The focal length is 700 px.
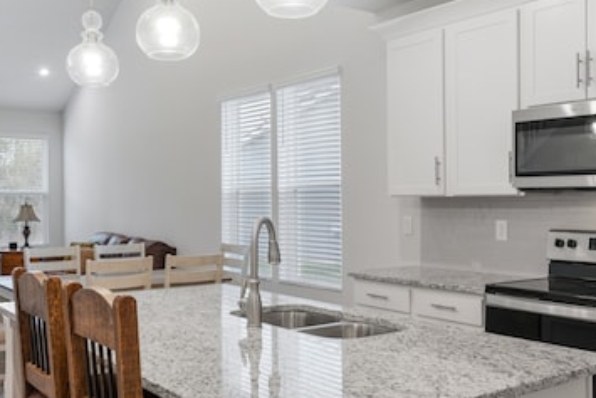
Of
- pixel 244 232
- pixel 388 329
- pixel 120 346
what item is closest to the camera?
pixel 120 346

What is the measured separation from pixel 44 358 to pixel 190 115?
5190 mm

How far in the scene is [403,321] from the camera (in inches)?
95.5

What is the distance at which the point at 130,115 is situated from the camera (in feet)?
27.6

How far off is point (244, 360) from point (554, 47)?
228 centimetres

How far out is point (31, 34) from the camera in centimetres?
842

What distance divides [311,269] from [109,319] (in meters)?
3.88

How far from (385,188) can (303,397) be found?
3.29m

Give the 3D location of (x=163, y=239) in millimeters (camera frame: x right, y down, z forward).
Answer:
(-1455, 435, 7612)

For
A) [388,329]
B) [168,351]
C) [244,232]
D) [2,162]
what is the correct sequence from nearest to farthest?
[168,351] → [388,329] → [244,232] → [2,162]

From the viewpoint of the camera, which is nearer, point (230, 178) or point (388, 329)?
point (388, 329)

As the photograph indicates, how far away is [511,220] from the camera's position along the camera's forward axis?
12.8 ft

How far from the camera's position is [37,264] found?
5.21 m

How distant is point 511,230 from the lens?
3.89m

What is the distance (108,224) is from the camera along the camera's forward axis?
29.6ft

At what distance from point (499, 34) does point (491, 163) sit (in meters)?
0.66

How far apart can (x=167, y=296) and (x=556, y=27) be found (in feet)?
7.19

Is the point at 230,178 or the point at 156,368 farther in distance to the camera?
the point at 230,178

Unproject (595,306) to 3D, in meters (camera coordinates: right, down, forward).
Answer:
(1.21, 0.44, 2.83)

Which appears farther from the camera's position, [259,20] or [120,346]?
[259,20]

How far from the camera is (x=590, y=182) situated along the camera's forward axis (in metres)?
3.13

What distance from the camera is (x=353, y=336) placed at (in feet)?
8.15

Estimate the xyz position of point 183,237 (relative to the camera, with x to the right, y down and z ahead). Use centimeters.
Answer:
(-118, 40, 727)
